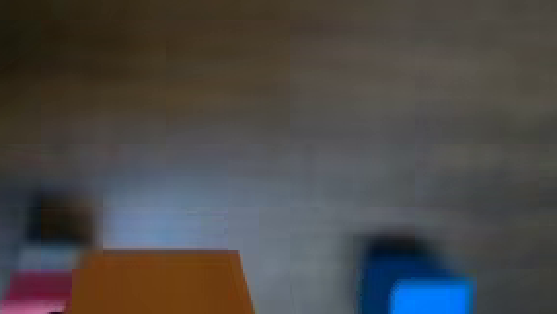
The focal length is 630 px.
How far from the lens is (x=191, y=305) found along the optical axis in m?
0.093

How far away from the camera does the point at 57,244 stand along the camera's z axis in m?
0.211

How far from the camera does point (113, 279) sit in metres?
0.097

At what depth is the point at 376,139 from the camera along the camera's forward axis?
232mm

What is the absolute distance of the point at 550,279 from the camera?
0.853ft

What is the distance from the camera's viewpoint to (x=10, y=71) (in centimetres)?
19.6

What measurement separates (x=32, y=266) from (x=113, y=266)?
12.6cm

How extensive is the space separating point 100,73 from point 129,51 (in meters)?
0.012

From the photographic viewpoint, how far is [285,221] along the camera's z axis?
23.0cm

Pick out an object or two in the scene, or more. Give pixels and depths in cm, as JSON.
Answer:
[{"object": "blue cube", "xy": [417, 311], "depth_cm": 21.9}]

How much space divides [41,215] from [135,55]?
0.064m

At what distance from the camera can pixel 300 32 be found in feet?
0.715

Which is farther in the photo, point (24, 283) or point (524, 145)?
point (524, 145)

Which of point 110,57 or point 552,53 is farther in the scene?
point 552,53

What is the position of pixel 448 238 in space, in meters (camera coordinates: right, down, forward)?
(0.059, 0.029, 0.246)

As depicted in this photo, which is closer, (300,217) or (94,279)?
(94,279)

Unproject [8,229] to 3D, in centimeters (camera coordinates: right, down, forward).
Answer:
(-9.2, 2.5, 20.6)

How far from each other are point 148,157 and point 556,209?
150 mm
